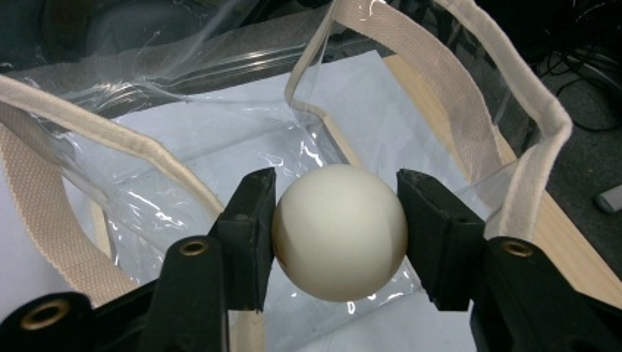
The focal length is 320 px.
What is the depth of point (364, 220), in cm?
8.5
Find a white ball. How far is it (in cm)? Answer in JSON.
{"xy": [338, 232], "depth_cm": 8.3}
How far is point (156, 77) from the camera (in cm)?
21.0
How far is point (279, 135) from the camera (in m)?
0.343
